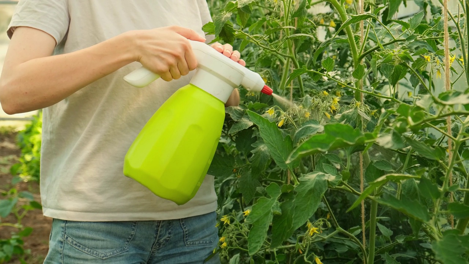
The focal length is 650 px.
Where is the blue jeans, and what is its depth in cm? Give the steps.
Location: (134, 241)
Endpoints: (50, 244), (217, 238)
Apparent size = √((217 - 50)² + (244 - 238)²) = 167 px
True size ≈ 33.8 cm
Depth = focal length × true size / apparent size = 650 × 33.8 / 167 = 131.6 cm
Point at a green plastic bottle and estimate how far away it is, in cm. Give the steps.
Location: (187, 125)
Endpoints: (150, 189), (226, 58)
Apparent size = √((226 - 150)² + (189 - 58)²) = 151 px
True size ≈ 27.9 cm
Depth = focal length × true size / apparent size = 650 × 27.9 / 151 = 120.1 cm
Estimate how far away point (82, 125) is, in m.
1.318
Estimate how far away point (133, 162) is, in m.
1.193
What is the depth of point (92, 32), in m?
1.296
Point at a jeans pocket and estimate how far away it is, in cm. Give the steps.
Location: (100, 237)
Endpoints: (64, 237), (132, 237)
Apparent size = 132 - 64 = 68 px
True size ≈ 13.4 cm
Depth = focal length × true size / apparent size = 650 × 13.4 / 68 = 128.1 cm
